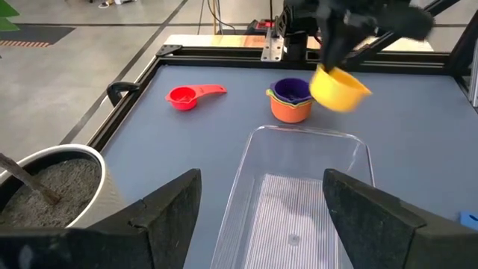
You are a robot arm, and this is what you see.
1. Suppose the orange cup at (291, 113) were placed in the yellow cup at (339, 92)'s spot. Would it appear larger in the camera image than it does now?
Yes
2. By the rule that equal-sized things look smaller with distance, which of two equal-sized objects at these positions would seem smallest, the orange cup at (291, 113) or the yellow cup at (339, 92)?
The orange cup
